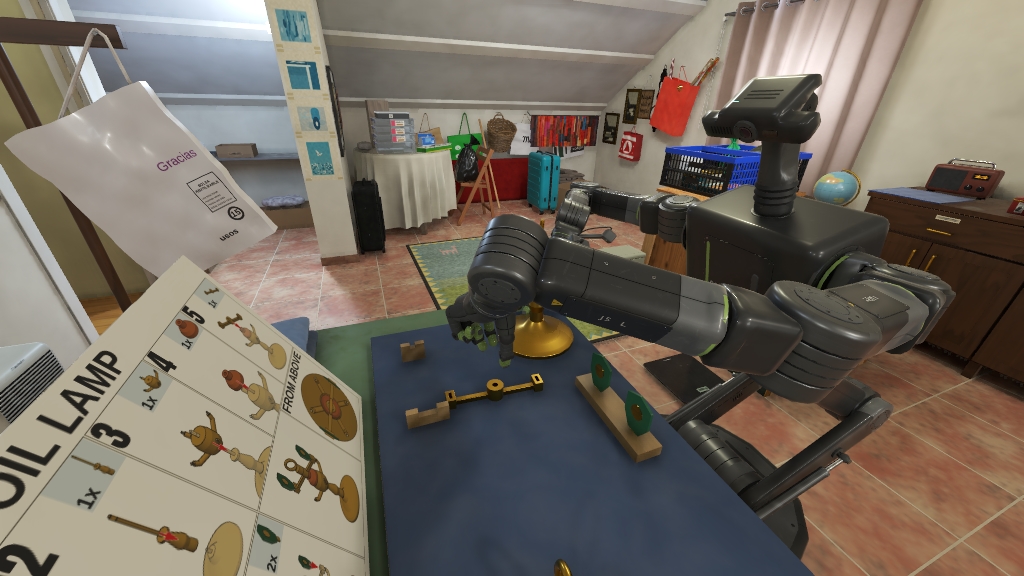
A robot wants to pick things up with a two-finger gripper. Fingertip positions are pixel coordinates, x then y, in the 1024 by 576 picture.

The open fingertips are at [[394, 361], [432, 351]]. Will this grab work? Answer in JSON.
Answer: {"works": true}

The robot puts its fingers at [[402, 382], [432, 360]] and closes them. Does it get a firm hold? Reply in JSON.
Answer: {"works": false, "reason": "misses"}

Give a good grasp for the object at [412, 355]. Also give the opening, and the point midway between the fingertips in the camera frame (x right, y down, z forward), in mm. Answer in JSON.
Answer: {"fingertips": [[390, 357], [437, 355]], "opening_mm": 82, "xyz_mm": [-174, 121, 661]}

